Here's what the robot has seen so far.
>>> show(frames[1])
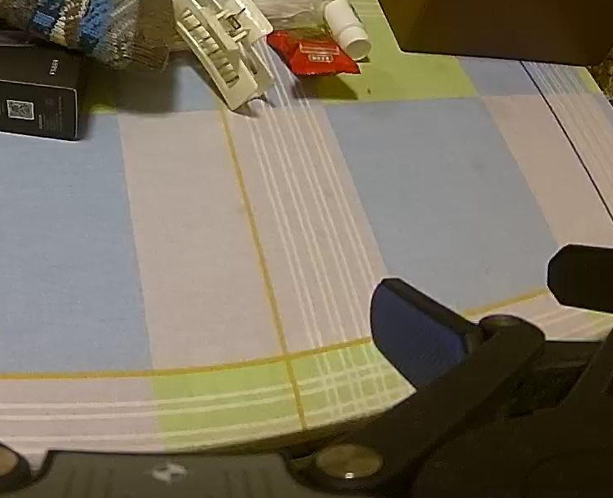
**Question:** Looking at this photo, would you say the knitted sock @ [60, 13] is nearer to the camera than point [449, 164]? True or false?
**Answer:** True

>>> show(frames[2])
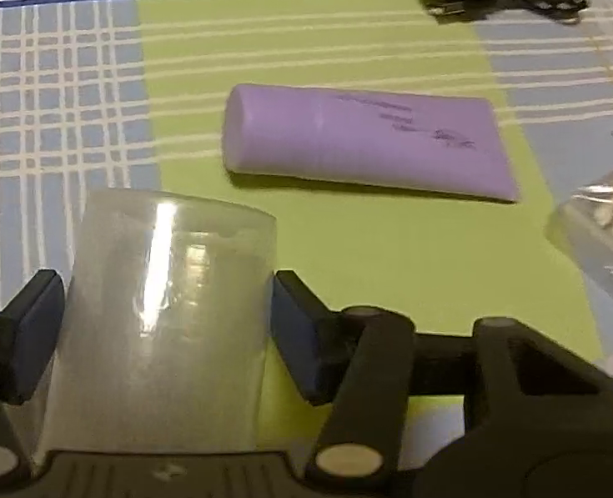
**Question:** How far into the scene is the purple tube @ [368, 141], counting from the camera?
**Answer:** 19.7 centimetres

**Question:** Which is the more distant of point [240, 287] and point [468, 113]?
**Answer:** Point [468, 113]

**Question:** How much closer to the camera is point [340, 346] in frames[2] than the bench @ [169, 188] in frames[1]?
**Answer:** 24.8 centimetres

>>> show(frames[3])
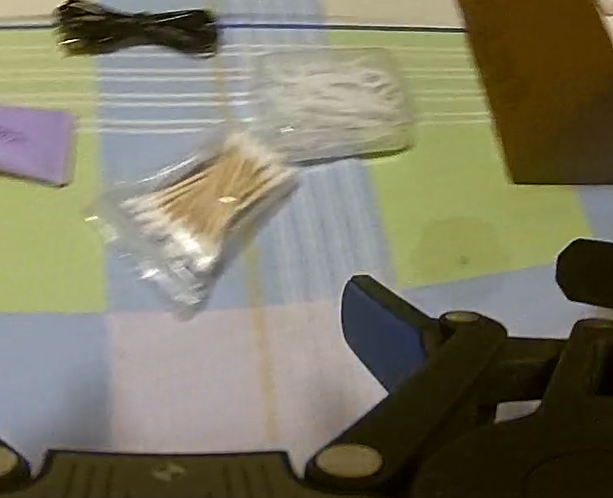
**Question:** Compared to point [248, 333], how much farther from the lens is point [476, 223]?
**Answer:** 6.1 centimetres

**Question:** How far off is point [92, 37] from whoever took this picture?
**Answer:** 31.5 centimetres

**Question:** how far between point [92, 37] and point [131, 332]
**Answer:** 16.7 centimetres

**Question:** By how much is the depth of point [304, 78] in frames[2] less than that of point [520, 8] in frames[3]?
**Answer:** 11.5 centimetres

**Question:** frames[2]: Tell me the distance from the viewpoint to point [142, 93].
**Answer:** 20.7 centimetres

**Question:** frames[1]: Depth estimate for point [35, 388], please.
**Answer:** 27.8 centimetres

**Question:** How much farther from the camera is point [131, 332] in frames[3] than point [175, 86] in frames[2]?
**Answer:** 6.0 centimetres

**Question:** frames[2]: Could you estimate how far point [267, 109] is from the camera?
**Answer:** 18.5 centimetres

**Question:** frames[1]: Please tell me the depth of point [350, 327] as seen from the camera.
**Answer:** 34.9 centimetres

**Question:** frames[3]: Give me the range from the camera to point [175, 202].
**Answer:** 28.4 centimetres

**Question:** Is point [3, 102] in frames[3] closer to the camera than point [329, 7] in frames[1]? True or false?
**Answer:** True

